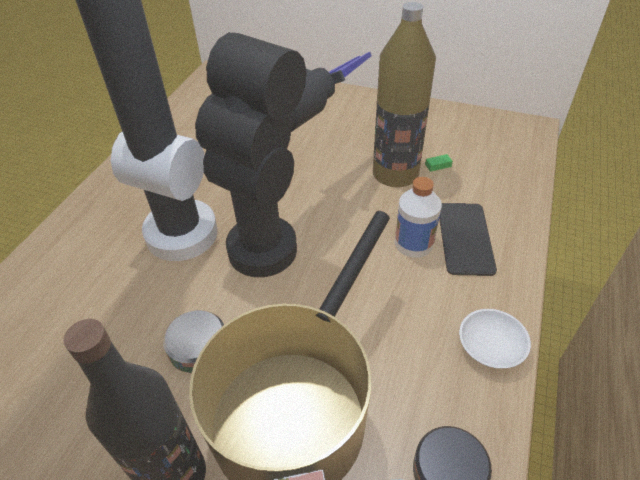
> Please report the distance between the lens and the bottle at [133, 410].
0.453 m
> Depth reading at the phone at [466, 240]?
0.854 m
> Tell me the distance between the surface at [406, 221] and the bottle at [133, 410].
0.483 m
> Is distance camera to the block at [438, 162] smaller than 2 m? Answer yes or no.
yes
> Q: distance between the phone at [466, 240] and the block at [438, 162]?
0.193 m
